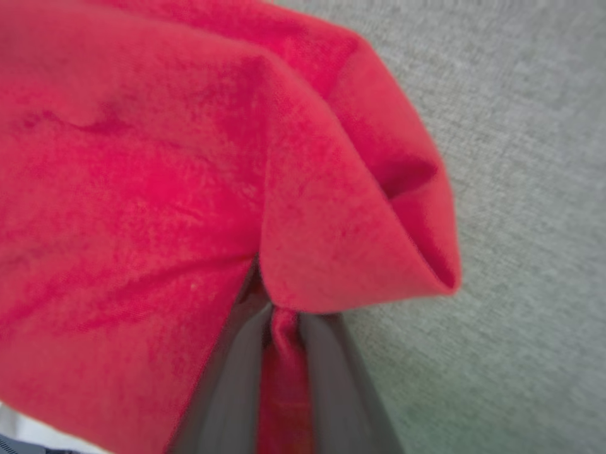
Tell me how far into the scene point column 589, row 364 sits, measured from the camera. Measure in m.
The depth of point column 589, row 364 is 0.085 m.
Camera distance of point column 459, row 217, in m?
Looking through the camera, point column 459, row 217 is about 0.087 m away.
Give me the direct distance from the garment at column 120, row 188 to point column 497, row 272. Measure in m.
The distance of the garment at column 120, row 188 from point column 497, row 272 is about 0.118 m.
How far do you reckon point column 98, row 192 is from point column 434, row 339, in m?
From point column 98, row 192 to point column 434, row 339 it is 0.118 m.
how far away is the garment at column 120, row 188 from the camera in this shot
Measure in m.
Looking through the camera, the garment at column 120, row 188 is about 0.100 m away.
